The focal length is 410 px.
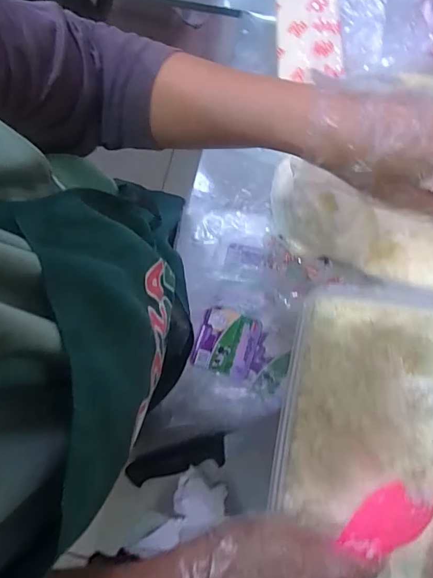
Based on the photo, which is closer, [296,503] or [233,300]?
[296,503]

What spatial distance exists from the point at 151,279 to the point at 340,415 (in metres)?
0.255

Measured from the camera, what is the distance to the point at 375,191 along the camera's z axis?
9.86 inches

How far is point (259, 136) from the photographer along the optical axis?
272 mm

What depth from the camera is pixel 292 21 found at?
0.492m

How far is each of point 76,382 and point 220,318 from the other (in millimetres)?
348

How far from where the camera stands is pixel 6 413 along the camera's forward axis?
25.5 cm

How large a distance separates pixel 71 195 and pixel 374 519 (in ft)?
1.255

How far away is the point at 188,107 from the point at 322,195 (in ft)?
0.605

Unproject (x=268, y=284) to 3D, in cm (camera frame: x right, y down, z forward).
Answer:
(7.4, -1.5, 56.1)

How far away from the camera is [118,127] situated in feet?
1.058

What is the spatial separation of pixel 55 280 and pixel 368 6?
0.613 meters

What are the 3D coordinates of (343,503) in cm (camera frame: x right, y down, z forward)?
(13.5, 20.3, 46.6)

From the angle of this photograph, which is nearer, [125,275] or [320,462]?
[125,275]

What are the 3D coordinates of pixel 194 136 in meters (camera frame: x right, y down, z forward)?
(-0.016, -0.121, 0.311)

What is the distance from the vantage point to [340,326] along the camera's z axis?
447 millimetres

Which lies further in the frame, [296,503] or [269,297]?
[269,297]

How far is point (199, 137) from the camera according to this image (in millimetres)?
310

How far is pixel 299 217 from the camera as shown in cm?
45.2

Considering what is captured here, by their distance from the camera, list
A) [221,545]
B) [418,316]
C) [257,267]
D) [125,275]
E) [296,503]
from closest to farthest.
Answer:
[125,275], [221,545], [418,316], [296,503], [257,267]

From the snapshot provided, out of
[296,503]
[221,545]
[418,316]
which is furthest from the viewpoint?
[296,503]

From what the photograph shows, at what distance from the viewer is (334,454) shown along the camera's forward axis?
0.474 meters
